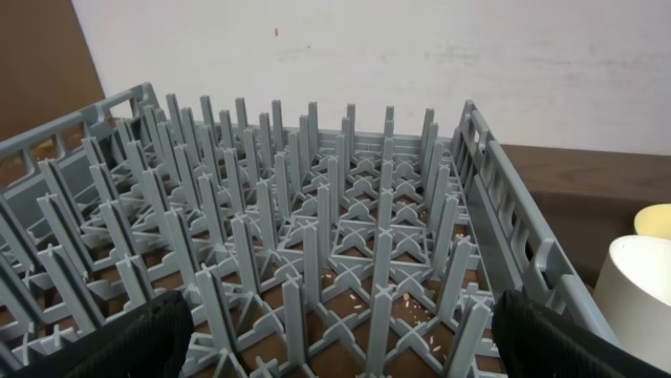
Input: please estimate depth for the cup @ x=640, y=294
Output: 20.3cm.
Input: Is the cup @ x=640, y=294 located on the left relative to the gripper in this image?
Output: no
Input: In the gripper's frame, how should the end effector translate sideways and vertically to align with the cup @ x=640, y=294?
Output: 18.2cm to the right, 7.4cm down.
